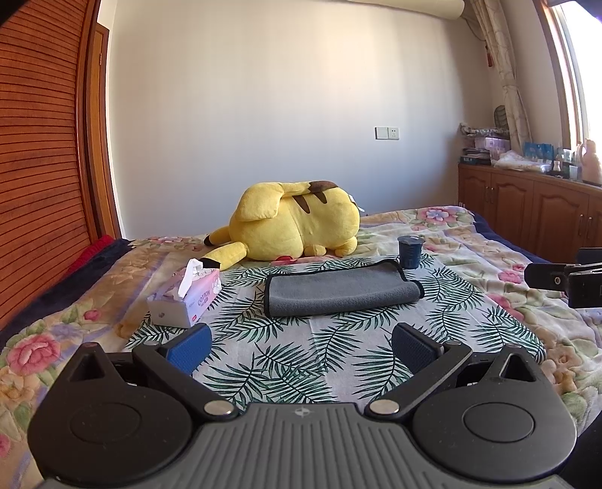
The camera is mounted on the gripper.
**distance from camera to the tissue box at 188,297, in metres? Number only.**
0.454

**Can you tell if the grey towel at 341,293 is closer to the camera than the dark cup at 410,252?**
yes

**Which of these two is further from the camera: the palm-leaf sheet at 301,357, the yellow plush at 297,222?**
yellow plush

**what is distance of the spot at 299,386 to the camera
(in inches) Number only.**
12.7

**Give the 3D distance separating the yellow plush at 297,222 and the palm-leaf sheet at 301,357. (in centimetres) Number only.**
48.7

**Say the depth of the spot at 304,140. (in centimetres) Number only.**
168.2

